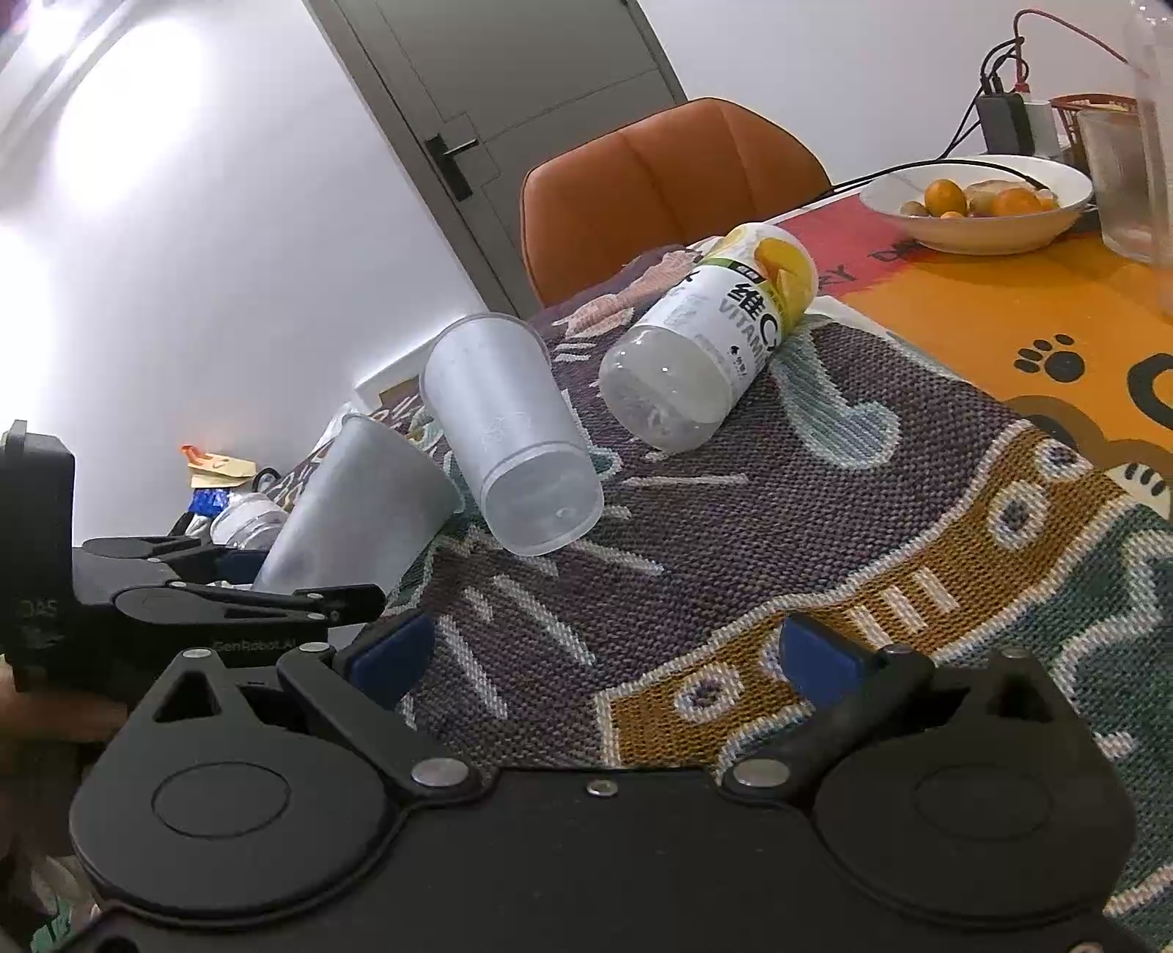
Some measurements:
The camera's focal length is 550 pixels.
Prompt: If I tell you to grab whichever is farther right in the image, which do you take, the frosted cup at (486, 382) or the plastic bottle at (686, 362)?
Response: the plastic bottle

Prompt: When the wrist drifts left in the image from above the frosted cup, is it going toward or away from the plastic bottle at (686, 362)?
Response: away from

